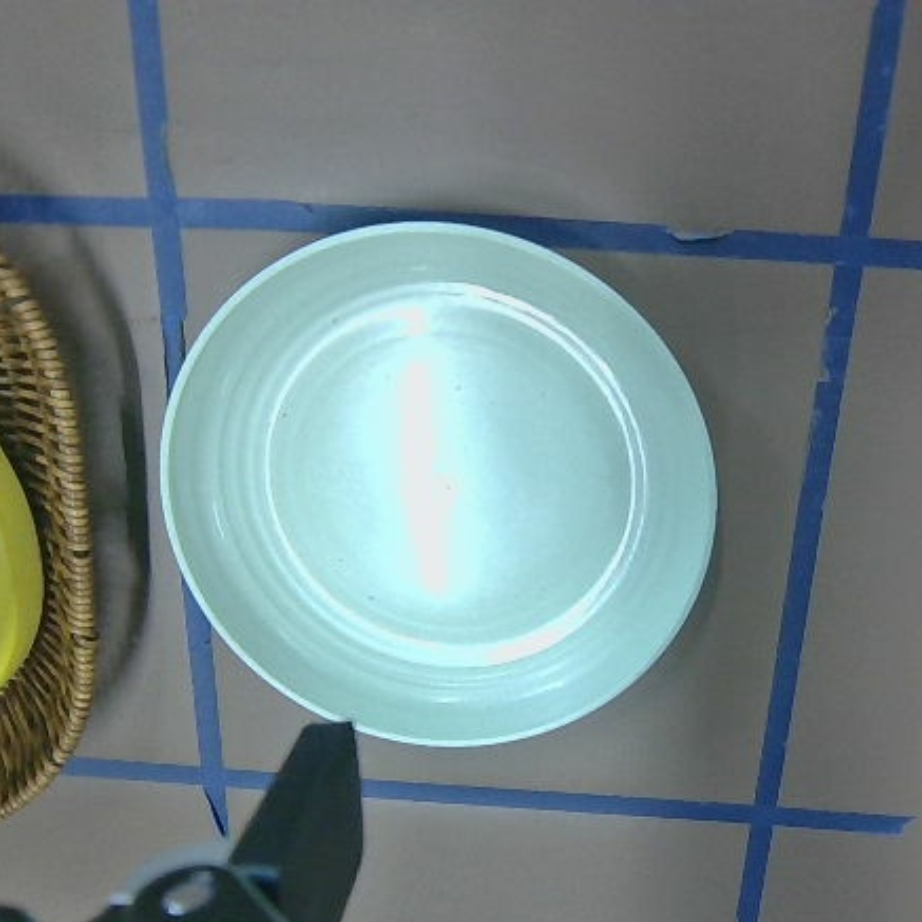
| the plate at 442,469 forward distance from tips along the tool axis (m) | 0.211 |
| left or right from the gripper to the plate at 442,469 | left |
